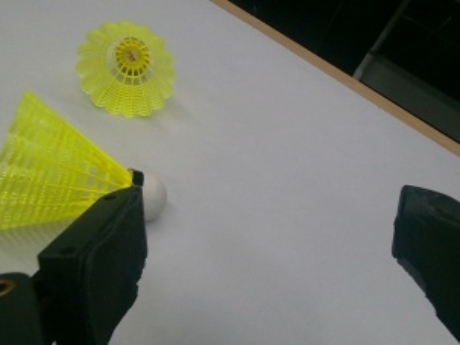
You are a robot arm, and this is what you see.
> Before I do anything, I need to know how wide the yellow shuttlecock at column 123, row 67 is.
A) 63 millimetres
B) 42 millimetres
A
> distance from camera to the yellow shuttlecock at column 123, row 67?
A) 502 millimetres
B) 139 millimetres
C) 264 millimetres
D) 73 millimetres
C
